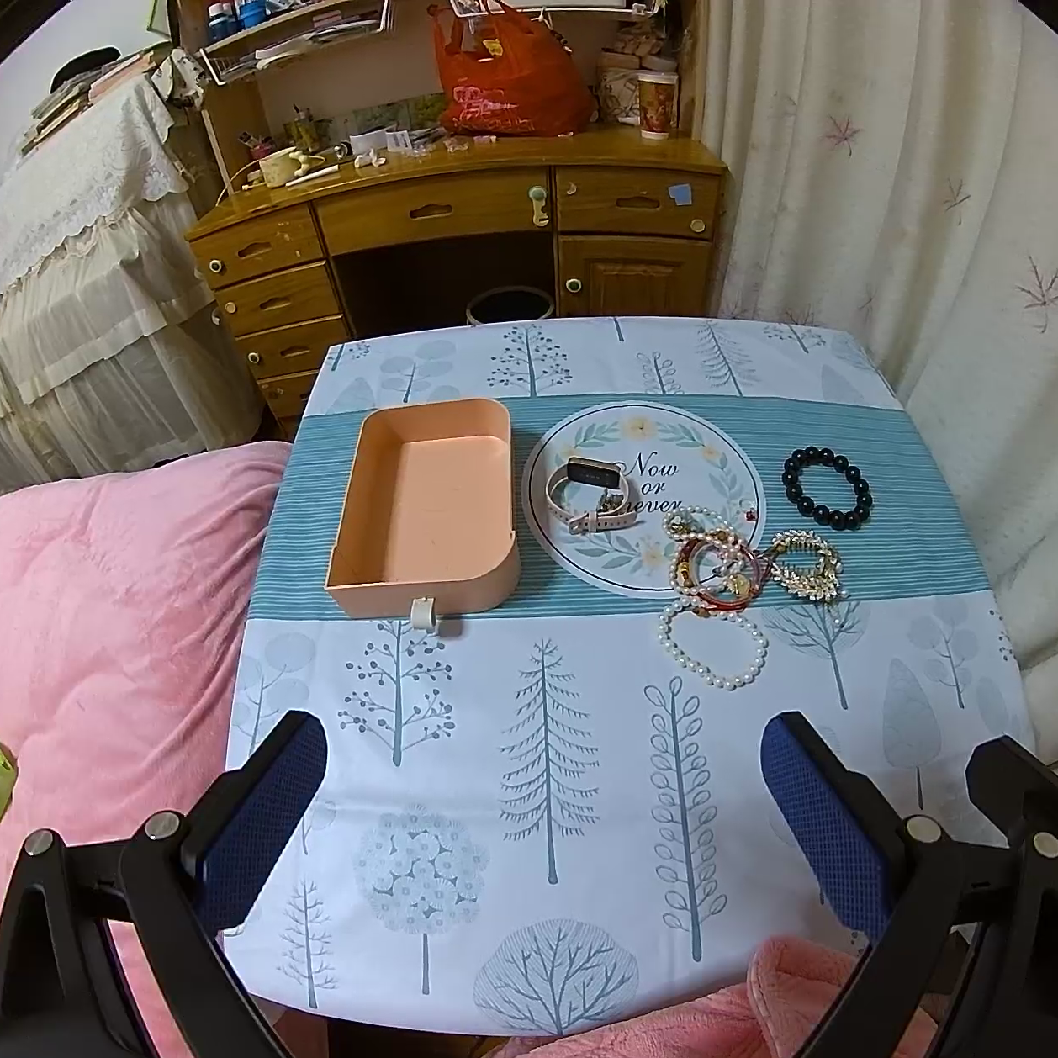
Measured from the camera's view, what's the offset of the empty peach tray at (422, 514) from the pink-strapped watch at (588, 496) in left/right, up/down and forward/back? [m]
Left 0.135 metres / down 0.014 metres / back 0.002 metres.
Is the empty peach tray at (422, 514) narrower than a width of 0.3 metres? Answer yes or no.
Yes.
